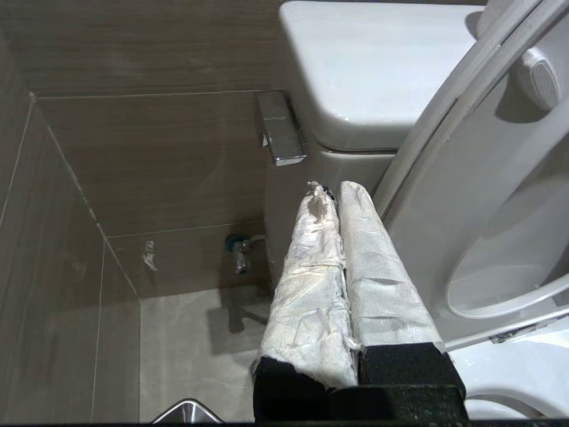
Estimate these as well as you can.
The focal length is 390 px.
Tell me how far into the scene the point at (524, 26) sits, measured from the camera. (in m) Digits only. 0.185
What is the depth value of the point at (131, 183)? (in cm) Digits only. 64.0
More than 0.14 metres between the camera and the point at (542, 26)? yes
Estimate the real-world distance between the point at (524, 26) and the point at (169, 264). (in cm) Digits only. 79.7
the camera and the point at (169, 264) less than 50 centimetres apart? no
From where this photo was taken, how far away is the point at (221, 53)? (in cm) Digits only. 48.5
